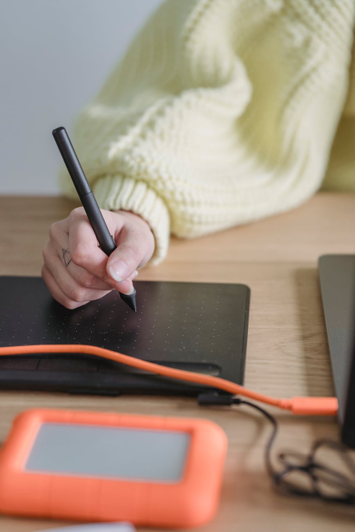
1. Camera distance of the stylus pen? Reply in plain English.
The stylus pen lies at roughly 58.6 cm from the camera.
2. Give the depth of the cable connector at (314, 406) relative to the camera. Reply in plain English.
Looking through the camera, the cable connector at (314, 406) is about 50.7 cm away.
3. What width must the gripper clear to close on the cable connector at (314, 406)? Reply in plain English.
From the image, the width of the cable connector at (314, 406) is estimated at 1.1 cm.
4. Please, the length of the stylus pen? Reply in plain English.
Tip to tip, the stylus pen measures about 14.3 cm.
